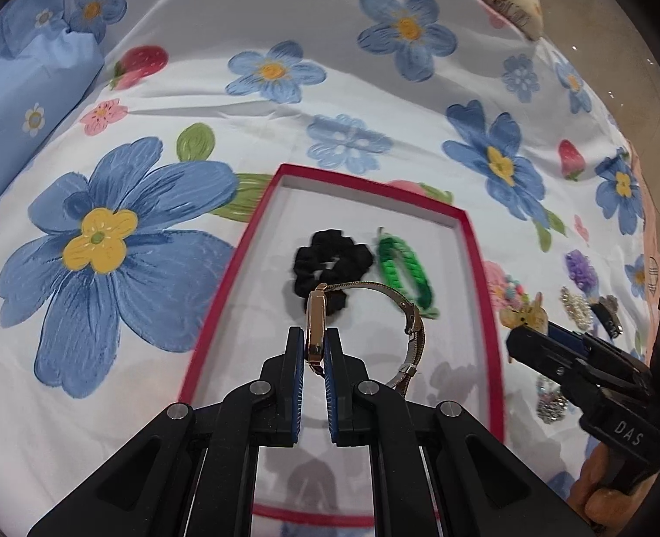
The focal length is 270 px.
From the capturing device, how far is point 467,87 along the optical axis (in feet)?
1.161

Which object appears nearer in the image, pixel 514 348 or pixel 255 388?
pixel 255 388

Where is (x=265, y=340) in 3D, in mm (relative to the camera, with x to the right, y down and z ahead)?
(-44, 50, 177)

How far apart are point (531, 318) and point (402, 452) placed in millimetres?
127

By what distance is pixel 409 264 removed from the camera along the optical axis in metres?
0.233

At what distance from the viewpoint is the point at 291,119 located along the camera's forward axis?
310mm

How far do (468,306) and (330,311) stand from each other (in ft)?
0.452

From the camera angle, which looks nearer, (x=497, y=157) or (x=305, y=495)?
(x=305, y=495)

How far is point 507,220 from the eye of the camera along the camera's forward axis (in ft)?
1.067

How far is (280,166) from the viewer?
256mm

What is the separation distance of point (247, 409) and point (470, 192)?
375 millimetres

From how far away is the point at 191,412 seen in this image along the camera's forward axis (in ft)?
0.206

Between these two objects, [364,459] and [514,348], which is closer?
[514,348]

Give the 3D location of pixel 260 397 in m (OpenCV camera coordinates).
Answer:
(-0.021, 0.039, 0.073)

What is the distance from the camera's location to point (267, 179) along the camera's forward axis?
0.265 m

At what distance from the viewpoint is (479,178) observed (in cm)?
36.0

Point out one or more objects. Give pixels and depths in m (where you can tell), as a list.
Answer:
- red-rimmed tray (473, 260): 0.243 m
- purple scrunchie (580, 265)
- rose-gold watch (316, 326): 0.118 m
- black scrunchie (320, 260): 0.212 m
- green chain bracelet (405, 265)

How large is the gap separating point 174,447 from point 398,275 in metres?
0.211
